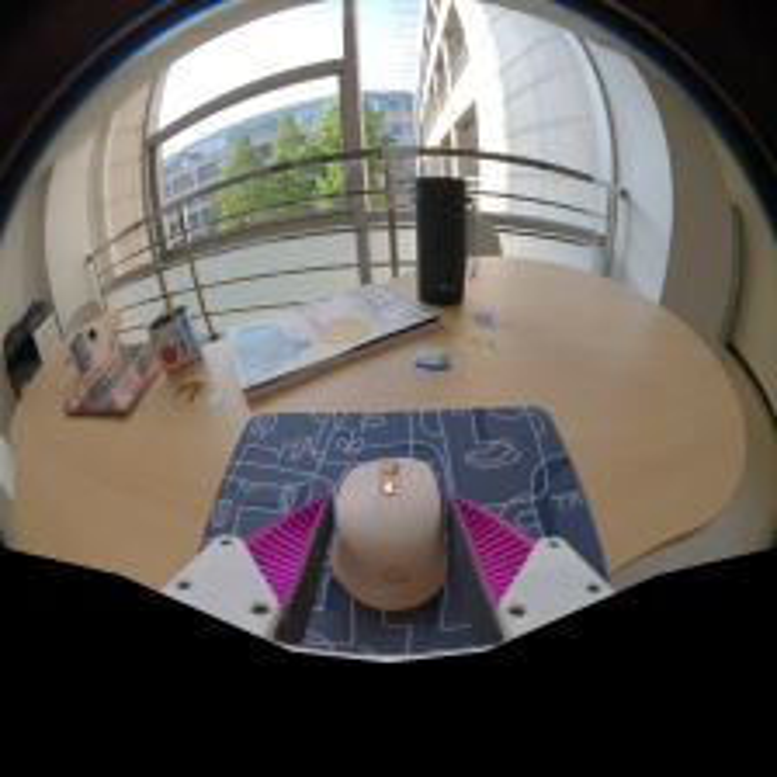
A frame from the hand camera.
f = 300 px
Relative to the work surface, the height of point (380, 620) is 0 mm.
